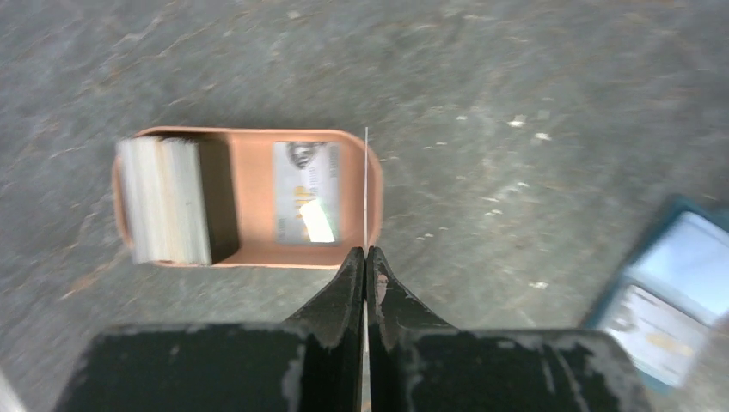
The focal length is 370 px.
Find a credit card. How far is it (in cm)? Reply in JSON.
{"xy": [304, 159], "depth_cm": 29.9}
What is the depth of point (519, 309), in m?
0.329
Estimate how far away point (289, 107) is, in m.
0.298
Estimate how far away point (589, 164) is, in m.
0.310
